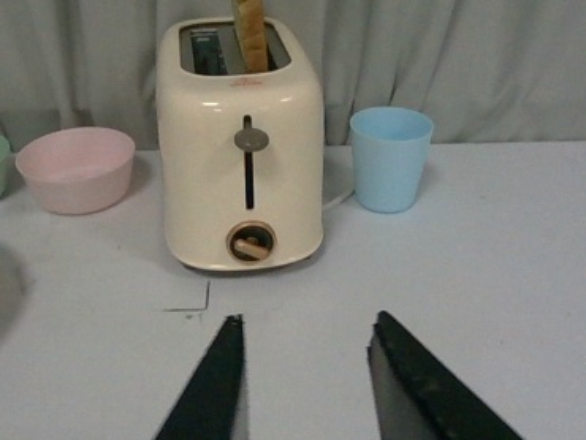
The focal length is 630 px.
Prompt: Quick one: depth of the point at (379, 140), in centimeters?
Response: 57.2 cm

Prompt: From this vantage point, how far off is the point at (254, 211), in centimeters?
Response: 48.3 cm

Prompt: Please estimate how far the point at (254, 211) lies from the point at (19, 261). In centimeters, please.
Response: 22.2 cm

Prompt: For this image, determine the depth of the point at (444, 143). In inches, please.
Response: 29.3 in

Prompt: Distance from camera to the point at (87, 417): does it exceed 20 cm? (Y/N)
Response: Y

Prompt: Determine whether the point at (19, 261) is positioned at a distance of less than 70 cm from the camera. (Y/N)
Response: Y

